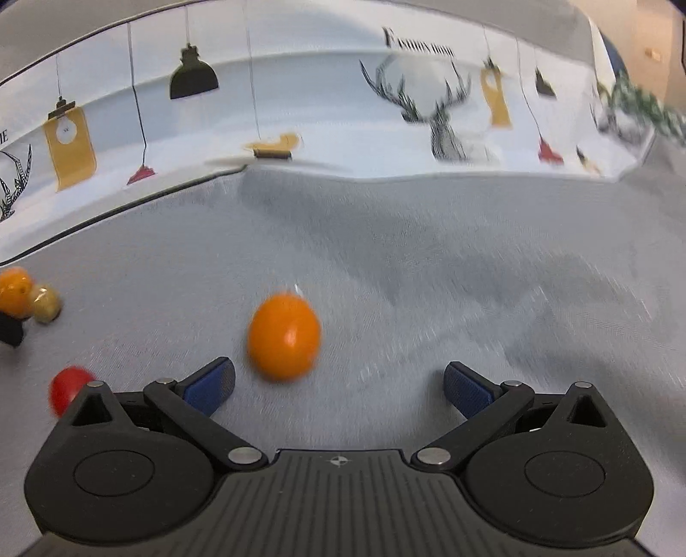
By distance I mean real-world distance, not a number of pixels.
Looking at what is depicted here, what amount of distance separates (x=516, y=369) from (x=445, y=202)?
6.53 inches

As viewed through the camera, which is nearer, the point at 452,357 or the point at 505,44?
the point at 452,357

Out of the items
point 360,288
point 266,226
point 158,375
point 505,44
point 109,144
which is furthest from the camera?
point 505,44

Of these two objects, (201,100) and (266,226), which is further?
(201,100)

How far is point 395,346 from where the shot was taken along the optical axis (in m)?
0.151

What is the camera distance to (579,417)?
0.069m

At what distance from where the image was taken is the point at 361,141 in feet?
1.078

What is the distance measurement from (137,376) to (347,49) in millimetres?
386

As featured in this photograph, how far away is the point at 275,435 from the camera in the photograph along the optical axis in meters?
0.117

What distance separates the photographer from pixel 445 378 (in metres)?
0.134

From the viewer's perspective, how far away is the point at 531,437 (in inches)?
2.24

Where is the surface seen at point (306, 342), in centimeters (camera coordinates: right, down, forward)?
(-1.5, 2.4, 13.5)

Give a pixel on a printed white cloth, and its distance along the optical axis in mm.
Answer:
(322, 107), 337 mm

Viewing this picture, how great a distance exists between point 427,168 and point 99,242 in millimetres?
330

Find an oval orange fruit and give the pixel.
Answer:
[284,336]

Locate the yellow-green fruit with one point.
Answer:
(46, 303)

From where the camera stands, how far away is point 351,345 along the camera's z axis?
5.95 inches

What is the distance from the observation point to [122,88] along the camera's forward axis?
240 millimetres

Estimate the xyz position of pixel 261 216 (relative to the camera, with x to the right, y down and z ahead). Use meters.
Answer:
(-0.056, -0.051, 0.219)

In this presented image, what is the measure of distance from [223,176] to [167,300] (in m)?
0.128

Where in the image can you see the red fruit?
[69,388]
